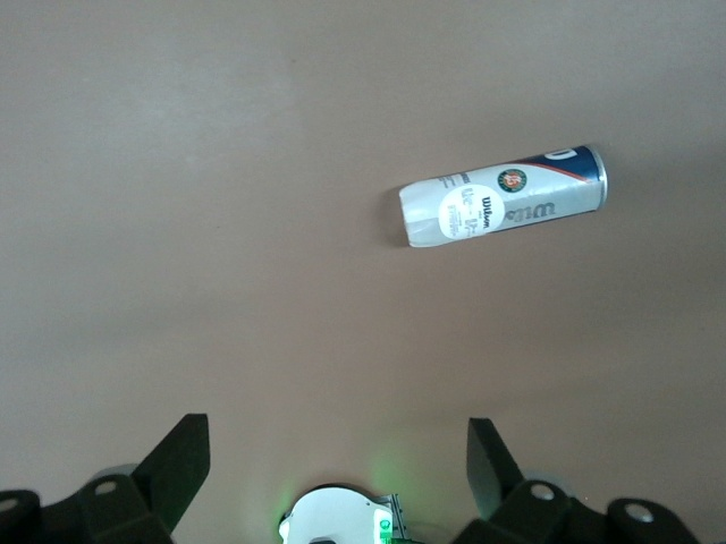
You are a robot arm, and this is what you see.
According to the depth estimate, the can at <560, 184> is 455 mm from the camera.
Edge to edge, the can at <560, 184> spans 70 mm.
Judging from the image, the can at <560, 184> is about 212 mm long.
